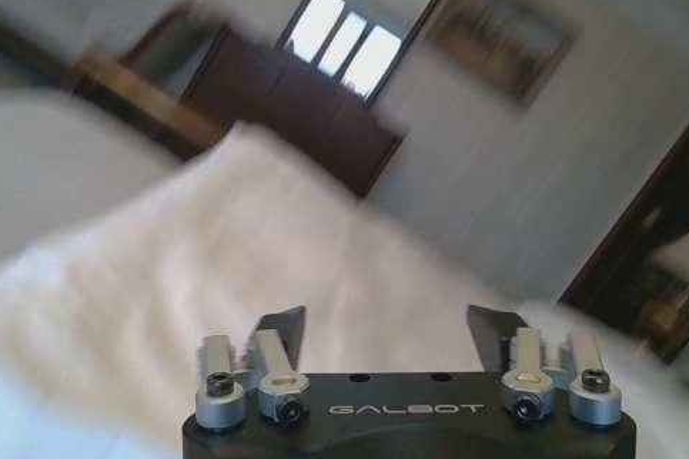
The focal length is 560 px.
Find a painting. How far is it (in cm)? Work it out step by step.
Position in the image: (491, 30)
Edge pixels: (450, 2), (552, 70)
Size in pixels = √((552 − 450)² + (70 − 2)²) = 123 px
True size ≈ 77.7 cm
Distance from the camera = focal length × true size ÷ size in pixels = 560 × 77.7 ÷ 123 = 353.8 cm
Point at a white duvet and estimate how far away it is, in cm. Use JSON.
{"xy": [47, 379], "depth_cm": 33.7}
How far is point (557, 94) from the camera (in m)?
3.587
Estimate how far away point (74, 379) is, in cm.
35.2
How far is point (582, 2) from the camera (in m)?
3.491
